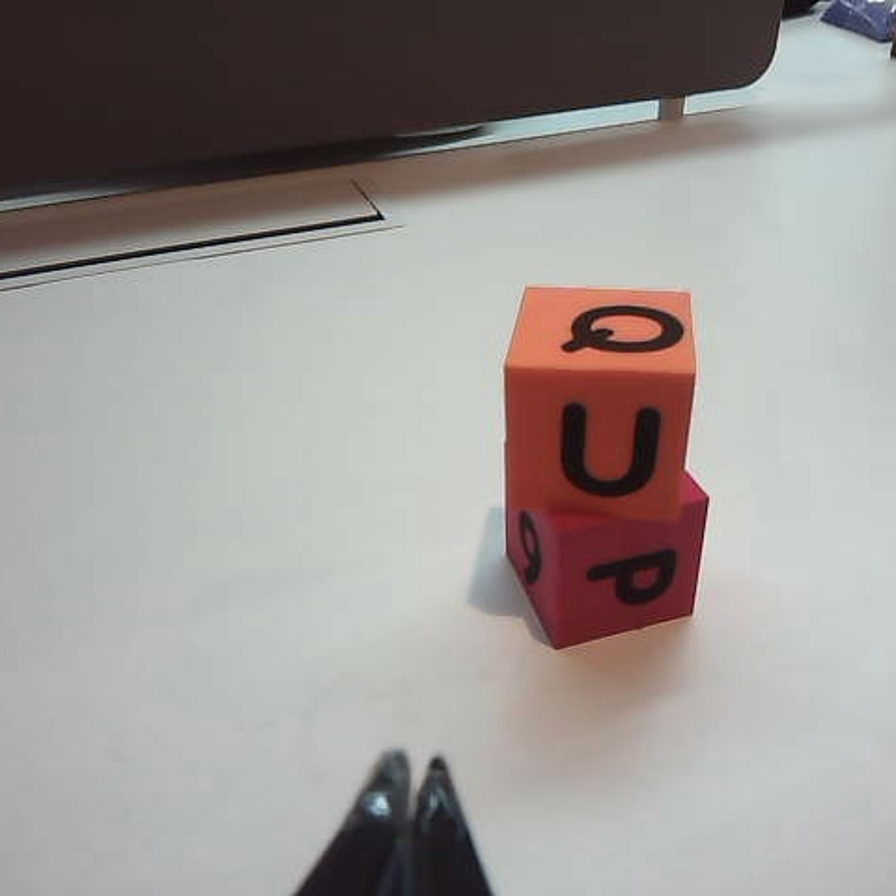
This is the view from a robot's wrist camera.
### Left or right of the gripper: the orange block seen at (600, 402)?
right

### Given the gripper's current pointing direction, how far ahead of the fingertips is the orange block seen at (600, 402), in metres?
0.146 m

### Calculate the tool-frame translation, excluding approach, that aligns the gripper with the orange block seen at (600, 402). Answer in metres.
right: 0.036 m, down: 0.022 m

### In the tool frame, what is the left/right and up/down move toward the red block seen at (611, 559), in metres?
right: 0.043 m, down: 0.078 m

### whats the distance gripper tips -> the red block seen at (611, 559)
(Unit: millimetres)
175 mm

